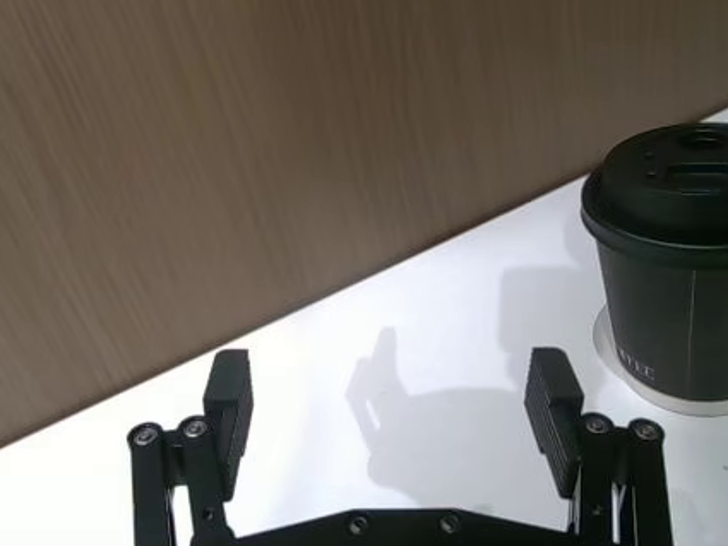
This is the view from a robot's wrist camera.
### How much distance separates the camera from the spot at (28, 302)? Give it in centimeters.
34.3 centimeters

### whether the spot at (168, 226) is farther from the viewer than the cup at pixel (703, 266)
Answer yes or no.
Yes

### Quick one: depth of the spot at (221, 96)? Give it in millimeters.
341 millimeters

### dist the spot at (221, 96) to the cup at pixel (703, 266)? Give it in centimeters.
23.6 centimeters

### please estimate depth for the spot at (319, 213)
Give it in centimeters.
39.8 centimeters

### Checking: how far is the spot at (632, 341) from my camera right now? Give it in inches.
11.2 inches

